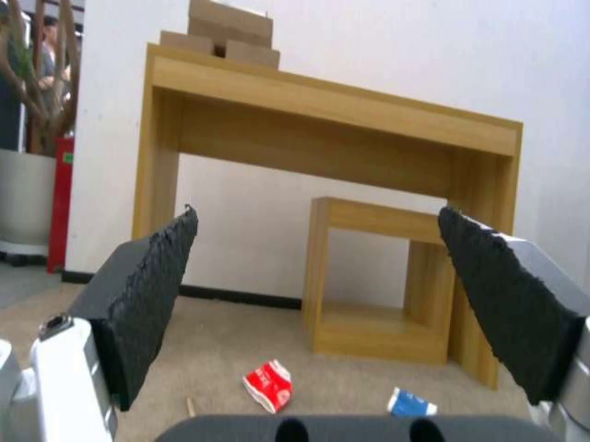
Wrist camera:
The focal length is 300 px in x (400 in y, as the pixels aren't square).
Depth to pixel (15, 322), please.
106.4 centimeters
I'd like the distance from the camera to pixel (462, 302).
130.2 centimeters
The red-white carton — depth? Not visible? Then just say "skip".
86.8 centimeters
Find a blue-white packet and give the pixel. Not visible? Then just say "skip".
(410, 404)
